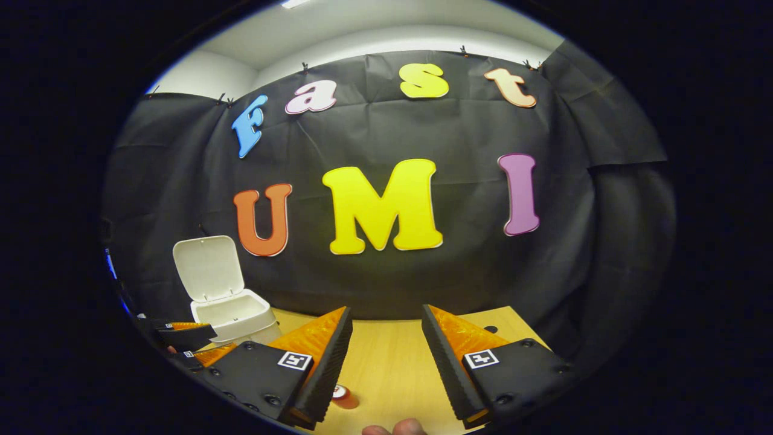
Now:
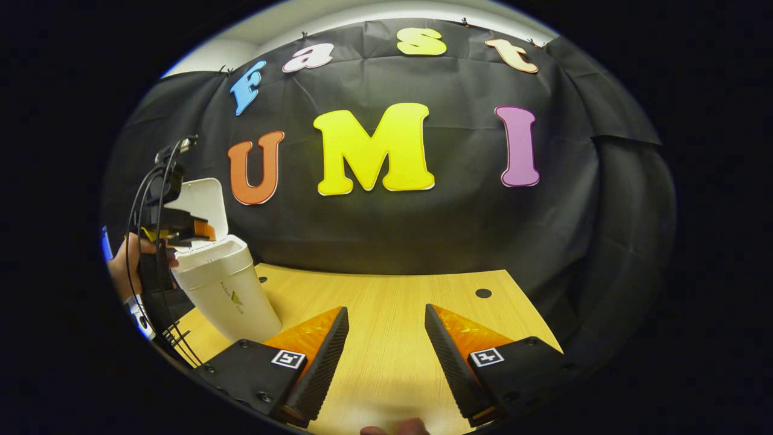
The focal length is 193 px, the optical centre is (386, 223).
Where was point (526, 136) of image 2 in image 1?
[527, 183]
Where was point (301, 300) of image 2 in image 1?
hidden
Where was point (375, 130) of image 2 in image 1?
[385, 190]
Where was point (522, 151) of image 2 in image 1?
[523, 199]
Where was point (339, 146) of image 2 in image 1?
[349, 206]
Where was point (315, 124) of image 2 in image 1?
[324, 181]
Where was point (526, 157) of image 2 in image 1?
[527, 205]
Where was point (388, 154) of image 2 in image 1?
[398, 215]
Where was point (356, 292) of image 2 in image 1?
[371, 335]
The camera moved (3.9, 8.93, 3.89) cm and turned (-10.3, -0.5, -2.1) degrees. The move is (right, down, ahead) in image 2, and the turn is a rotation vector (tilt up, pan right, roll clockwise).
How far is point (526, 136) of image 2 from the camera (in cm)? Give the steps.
Same point in image 1: (527, 183)
Lens distortion: too large to triangulate
Estimated depth ≈ 44.3 cm
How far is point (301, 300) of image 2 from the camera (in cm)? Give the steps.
Same point in image 1: hidden, so can't triangulate
Estimated depth ≈ 54.1 cm
